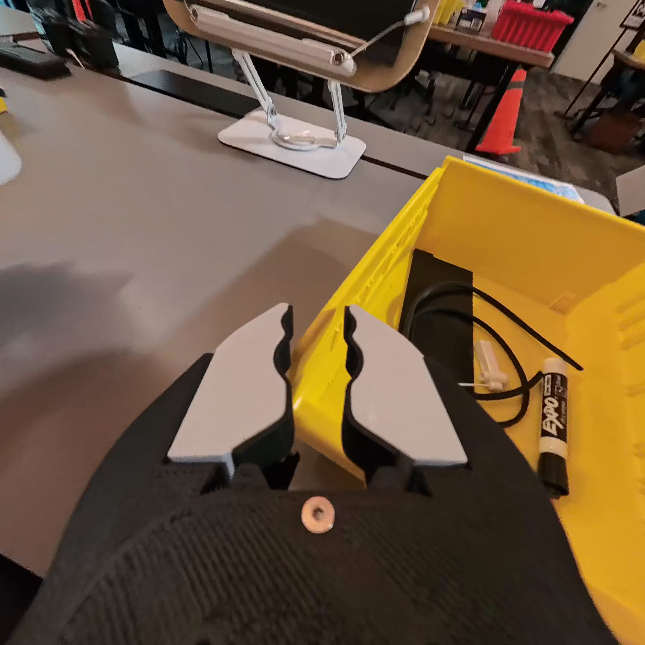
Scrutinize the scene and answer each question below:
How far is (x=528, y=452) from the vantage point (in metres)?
0.218

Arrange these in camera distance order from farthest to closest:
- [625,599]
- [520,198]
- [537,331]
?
1. [537,331]
2. [520,198]
3. [625,599]

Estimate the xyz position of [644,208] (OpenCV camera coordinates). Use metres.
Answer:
(2.038, -0.725, 1.784)

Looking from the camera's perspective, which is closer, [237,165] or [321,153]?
[237,165]

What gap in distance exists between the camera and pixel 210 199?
35.2 cm

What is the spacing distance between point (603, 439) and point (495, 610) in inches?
9.81

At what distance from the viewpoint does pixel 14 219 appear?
28.4 cm

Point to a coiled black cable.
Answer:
[454,314]

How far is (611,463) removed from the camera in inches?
7.53

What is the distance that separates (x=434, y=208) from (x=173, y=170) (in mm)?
346

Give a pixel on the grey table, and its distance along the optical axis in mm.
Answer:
[132,207], 323 mm

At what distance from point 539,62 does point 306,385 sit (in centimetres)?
174.3

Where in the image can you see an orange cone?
(504, 110)

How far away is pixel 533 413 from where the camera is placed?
239 mm

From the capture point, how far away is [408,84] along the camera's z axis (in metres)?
2.836

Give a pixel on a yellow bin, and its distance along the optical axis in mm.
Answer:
(490,221), 296 mm

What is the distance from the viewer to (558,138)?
3099 millimetres

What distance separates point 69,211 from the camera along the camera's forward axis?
0.994ft

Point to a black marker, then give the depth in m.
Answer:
(554,422), 0.220 m

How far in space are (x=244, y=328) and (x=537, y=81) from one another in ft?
23.394

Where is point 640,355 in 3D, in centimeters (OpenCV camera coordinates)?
(24.7, 2.5, 21.8)
